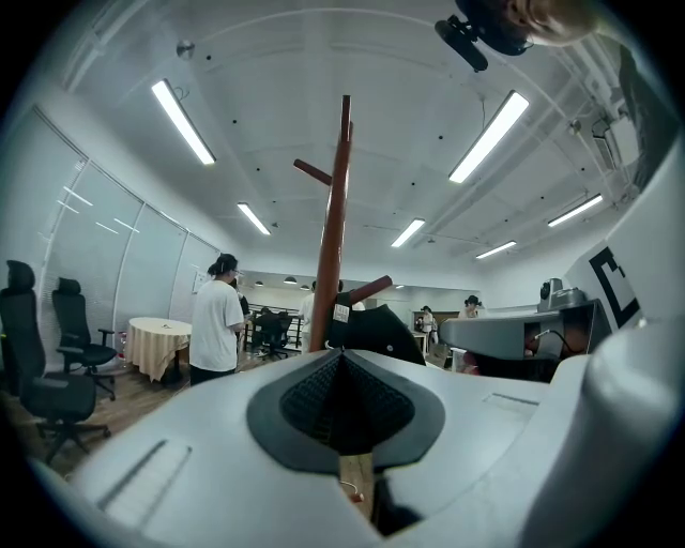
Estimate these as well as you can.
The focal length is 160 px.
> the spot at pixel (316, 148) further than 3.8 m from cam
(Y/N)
N
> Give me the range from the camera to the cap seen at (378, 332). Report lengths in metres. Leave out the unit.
0.18
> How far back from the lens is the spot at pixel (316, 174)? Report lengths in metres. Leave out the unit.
0.28
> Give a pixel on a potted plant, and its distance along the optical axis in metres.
No potted plant in view
